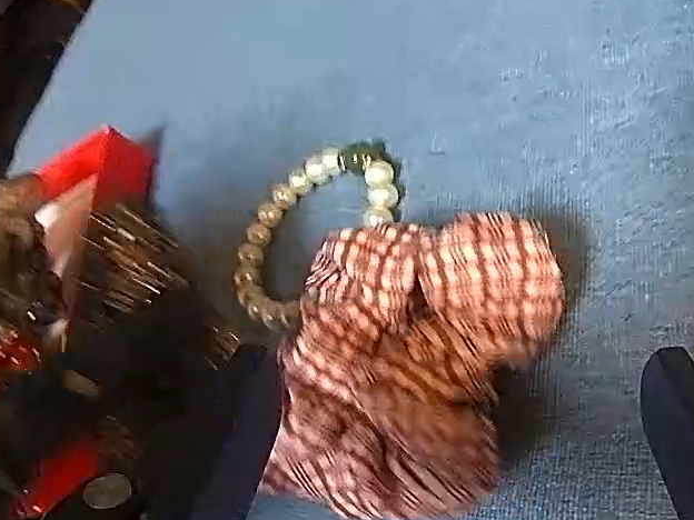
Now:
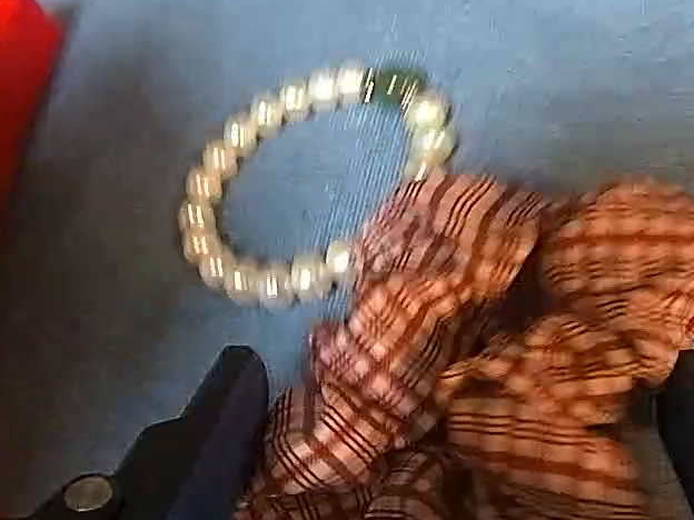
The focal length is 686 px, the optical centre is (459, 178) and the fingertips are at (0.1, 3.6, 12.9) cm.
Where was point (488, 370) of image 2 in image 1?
[382, 370]
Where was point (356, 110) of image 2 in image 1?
[338, 181]
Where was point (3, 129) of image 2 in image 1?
[115, 244]
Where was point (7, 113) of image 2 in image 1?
[116, 231]
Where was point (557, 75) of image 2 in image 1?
[478, 118]
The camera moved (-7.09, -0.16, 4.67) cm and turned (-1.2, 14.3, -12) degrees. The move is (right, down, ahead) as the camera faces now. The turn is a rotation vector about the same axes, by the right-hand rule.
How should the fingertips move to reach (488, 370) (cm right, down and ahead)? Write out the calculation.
Match in image 1: (382, 370)
Lens distortion: small
Corrected for the turn = (382, 370) rotated by (1.2, -14.3, 12) degrees = (161, 327)
Shift in x = 161 - 488 = -327 px
Pixels from centre = 161 - 459 = -298 px
Depth = (focal length * move right - pixels from centre * move ahead) / shift = (686 * (-7.09) - (-298) * 4.67) / (-327) = (-4863.74 - (-1391.66)) / (-327) = -3472.08 / (-327) = 10.6 cm
Right of the camera = (x - centre x) * depth / focal length = (488 - 459) * 10.6 / 686 = 0.4 cm
Down from the camera = (y - centre y) * depth / focal length = (370 - 178) * 10.6 / 686 = 3.0 cm
Offset = (right, down, depth) - fingertips = (0.4, 3.0, 10.6) - (0.1, 3.6, 12.9) = (0.3, -0.6, -2.3) cm
Would closing now pinch that exact spot? maybe
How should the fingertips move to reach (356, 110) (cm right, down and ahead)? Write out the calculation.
Match in image 1: (338, 181)
Lens distortion: small
Corrected for the turn = (338, 181) rotated by (1.2, -14.3, 12) degrees = (154, 120)
Shift in x = 154 - 356 = -202 px
Pixels from centre = 154 - 459 = -305 px
Depth = (focal length * move right - pixels from centre * move ahead) / shift = (686 * (-7.09) - (-305) * 4.67) / (-202) = (-4863.74 - (-1424.35)) / (-202) = -3439.39 / (-202) = 17.0 cm
Right of the camera = (x - centre x) * depth / focal length = (356 - 459) * 17.0 / 686 = -2.6 cm
Down from the camera = (y - centre y) * depth / focal length = (110 - 178) * 17.0 / 686 = -1.7 cm
Offset = (right, down, depth) - fingertips = (-2.6, -1.7, 17.0) - (0.1, 3.6, 12.9) = (-2.7, -5.3, 4.1) cm
Would closing now pinch that exact spot? no
